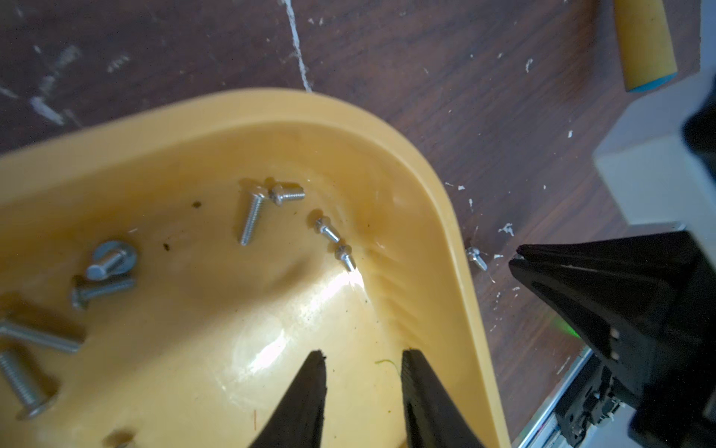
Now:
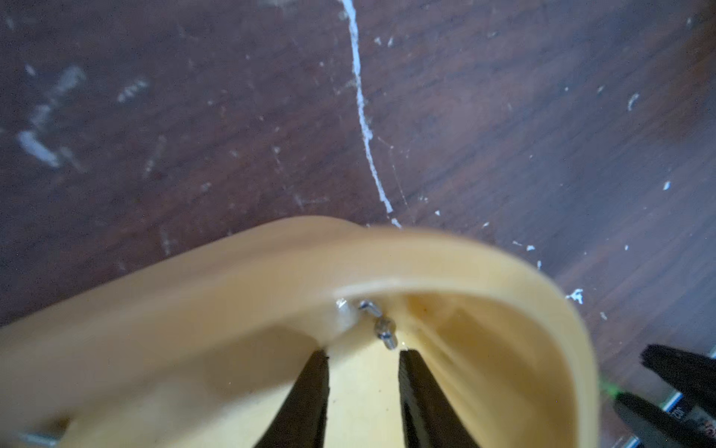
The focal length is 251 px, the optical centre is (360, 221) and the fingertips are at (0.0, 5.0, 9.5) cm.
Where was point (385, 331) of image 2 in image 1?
[343, 253]
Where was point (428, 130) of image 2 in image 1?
[360, 91]
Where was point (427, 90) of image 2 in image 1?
[356, 59]
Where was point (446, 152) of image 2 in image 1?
[378, 108]
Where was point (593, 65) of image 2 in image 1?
[491, 36]
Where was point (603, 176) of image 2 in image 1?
[514, 126]
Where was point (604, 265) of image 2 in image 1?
[528, 202]
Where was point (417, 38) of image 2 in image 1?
[343, 18]
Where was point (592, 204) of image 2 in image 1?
[508, 150]
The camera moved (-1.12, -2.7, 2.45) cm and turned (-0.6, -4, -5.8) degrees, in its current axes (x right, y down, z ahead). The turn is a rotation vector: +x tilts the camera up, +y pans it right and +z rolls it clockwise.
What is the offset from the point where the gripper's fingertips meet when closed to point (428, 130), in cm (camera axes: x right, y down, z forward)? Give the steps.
In image 1: (360, 91)
Lens distortion: small, but non-square pixels can throw off triangulation
Depth ≈ 9.5 cm
Right of the camera ≈ 2.6 cm
Down from the camera ≈ -3.2 cm
From the fingertips = (right, down, depth) - fingertips = (2.6, -3.2, 9.5) - (0.0, 5.0, 9.5) = (2.6, -8.2, 0.0) cm
Between the fingers? no
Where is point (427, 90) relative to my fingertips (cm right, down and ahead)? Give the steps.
In image 1: (356, 59)
Lens distortion: small
Corrected for the turn = (356, 59) rotated by (0.6, 4, 5.8) degrees = (390, 56)
Shift in x = 390 - 427 = -37 px
Pixels from centre = 390 - 360 = 30 px
Depth = (focal length × move right - pixels from centre × move ahead) / shift = (251 × (-1.12) - 30 × 2.45) / (-37) = (-281.12 - 73.5) / (-37) = -354.62 / (-37) = 9.6 cm
Right of the camera ≈ 2.6 cm
Down from the camera ≈ -4.6 cm
From the fingertips = (right, down, depth) - fingertips = (2.6, -4.6, 9.6) - (0.0, 5.0, 9.5) = (2.6, -9.6, 0.1) cm
Between the fingers? no
